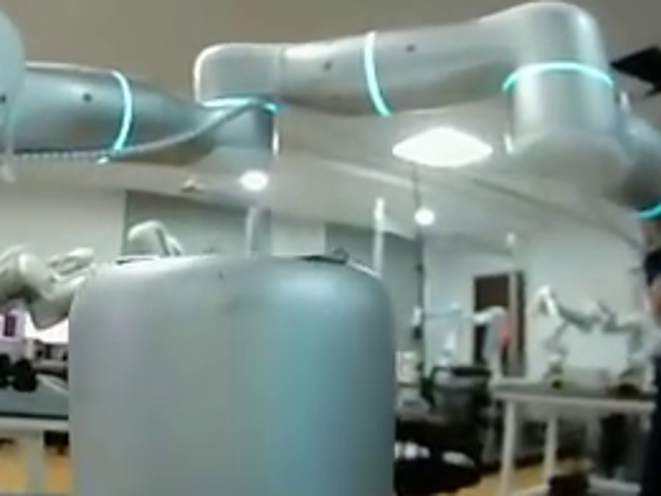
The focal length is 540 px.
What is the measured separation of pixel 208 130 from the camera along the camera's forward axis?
1.918 feet

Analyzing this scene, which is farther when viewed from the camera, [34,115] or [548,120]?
[548,120]

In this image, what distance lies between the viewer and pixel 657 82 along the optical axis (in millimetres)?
2843

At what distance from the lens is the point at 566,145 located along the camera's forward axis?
1.569 feet

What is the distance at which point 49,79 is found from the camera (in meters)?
0.431

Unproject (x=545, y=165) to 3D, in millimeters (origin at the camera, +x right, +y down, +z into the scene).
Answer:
(218, -86, 509)

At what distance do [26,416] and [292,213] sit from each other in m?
3.757

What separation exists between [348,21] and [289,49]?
2.292 m

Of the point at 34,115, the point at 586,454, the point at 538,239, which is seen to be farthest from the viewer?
the point at 538,239

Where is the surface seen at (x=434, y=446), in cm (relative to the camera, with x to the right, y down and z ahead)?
(50.8, 91.1, 236.4)

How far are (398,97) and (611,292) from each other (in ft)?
13.092

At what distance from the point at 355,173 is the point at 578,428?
2.886m

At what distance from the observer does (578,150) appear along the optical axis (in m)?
0.481

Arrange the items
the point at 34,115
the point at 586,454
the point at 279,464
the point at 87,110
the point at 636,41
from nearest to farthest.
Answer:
the point at 279,464, the point at 34,115, the point at 87,110, the point at 636,41, the point at 586,454

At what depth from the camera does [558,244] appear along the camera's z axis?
474.3 centimetres

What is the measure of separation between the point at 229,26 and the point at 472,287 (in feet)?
11.971

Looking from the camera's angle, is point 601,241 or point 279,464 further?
point 601,241

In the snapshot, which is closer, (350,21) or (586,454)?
(350,21)

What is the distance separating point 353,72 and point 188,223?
423.2cm

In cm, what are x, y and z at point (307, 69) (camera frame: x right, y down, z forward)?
(-2.1, -20.5, 59.2)

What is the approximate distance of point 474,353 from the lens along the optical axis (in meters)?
5.282

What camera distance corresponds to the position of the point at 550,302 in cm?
350.2

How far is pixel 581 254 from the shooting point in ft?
14.398
